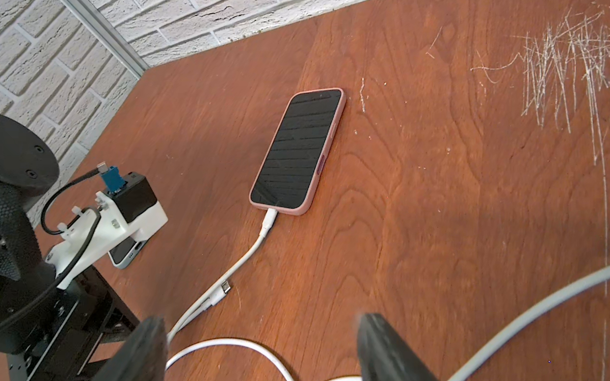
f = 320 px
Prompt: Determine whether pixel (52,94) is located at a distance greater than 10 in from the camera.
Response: yes

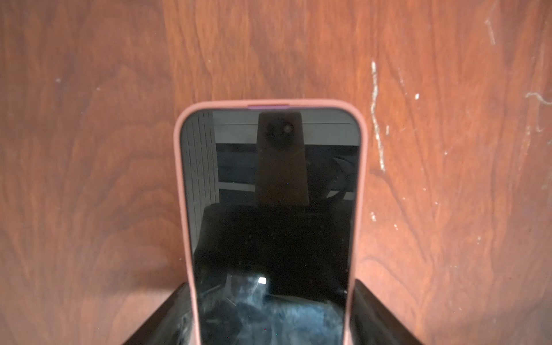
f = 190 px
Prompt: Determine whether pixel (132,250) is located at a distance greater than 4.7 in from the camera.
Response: no

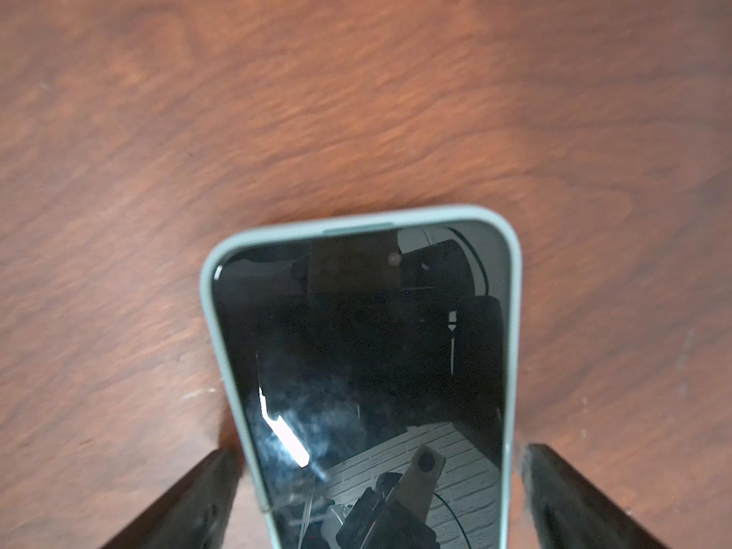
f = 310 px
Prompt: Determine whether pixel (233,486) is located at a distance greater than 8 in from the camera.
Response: no

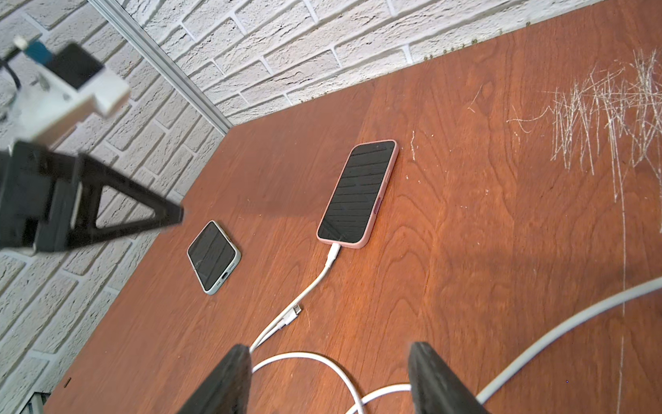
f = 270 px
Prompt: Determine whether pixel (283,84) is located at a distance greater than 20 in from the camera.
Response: yes

